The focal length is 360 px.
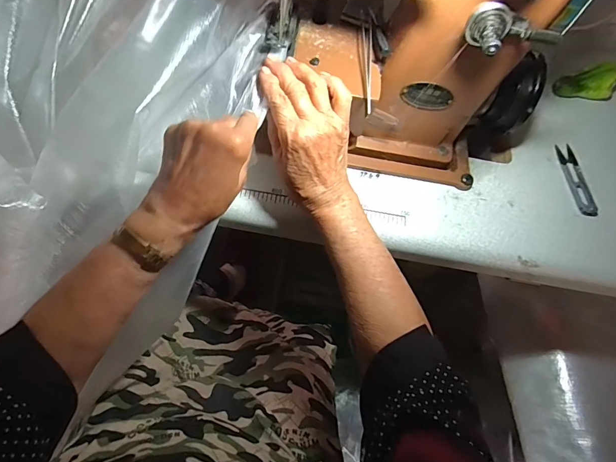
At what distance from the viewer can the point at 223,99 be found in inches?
14.69

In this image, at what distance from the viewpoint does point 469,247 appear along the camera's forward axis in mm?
442

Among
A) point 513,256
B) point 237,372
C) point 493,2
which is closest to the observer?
point 493,2

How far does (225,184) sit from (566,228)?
1.369 feet

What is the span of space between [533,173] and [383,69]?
252 mm

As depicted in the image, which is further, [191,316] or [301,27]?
[191,316]

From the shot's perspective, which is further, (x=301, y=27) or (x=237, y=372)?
(x=237, y=372)

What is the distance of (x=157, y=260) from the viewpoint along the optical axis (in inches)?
11.42

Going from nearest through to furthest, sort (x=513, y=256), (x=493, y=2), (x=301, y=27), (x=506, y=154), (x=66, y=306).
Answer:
(x=66, y=306), (x=493, y=2), (x=301, y=27), (x=513, y=256), (x=506, y=154)

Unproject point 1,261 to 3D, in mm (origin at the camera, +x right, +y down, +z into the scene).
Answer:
(-249, 25, 267)

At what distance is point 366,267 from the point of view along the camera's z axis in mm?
353

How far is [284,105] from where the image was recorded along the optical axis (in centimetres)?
34.4

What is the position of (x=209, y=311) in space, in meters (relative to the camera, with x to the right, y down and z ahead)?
(-0.190, 0.153, 0.676)

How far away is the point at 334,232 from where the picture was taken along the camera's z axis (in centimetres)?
36.7

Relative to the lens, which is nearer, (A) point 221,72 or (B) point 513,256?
(A) point 221,72

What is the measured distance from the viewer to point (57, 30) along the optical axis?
1.122ft

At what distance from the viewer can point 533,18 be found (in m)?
0.312

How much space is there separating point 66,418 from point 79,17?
400mm

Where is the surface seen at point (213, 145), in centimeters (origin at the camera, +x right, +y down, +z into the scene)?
(-7.7, -6.9, 28.4)

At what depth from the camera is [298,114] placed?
0.345 meters

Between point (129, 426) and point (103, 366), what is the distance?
0.088 m

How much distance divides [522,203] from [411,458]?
0.336 m

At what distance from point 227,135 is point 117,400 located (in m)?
0.413
